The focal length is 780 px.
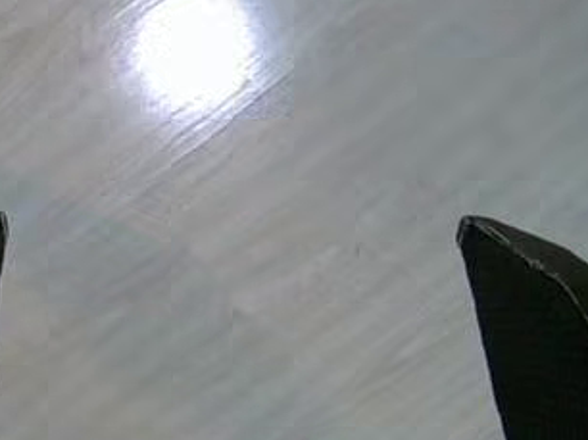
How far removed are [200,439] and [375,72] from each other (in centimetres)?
35.4

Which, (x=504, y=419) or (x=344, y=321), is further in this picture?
(x=344, y=321)

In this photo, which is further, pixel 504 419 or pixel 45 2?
pixel 45 2

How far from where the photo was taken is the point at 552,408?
94 millimetres

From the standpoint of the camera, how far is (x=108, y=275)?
2.123ft

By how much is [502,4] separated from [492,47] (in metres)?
0.035

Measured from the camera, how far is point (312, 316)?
720 millimetres

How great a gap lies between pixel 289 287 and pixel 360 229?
8.0 cm

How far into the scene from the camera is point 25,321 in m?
0.634

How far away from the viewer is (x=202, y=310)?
0.683 metres

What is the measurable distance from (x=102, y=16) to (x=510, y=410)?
1.758 ft

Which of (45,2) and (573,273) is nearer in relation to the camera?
(573,273)

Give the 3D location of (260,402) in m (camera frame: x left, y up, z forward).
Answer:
(0.033, -0.163, 0.730)

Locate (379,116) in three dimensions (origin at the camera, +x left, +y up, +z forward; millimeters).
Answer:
(-70, 88, 675)

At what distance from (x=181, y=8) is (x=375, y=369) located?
0.377m

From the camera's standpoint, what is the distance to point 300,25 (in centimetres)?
62.6

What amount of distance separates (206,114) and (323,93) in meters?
0.100

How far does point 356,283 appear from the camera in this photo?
0.716 meters

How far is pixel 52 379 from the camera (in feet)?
2.157

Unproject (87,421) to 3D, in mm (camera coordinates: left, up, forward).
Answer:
(179, -175, 679)

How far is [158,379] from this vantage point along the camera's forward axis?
0.692 metres
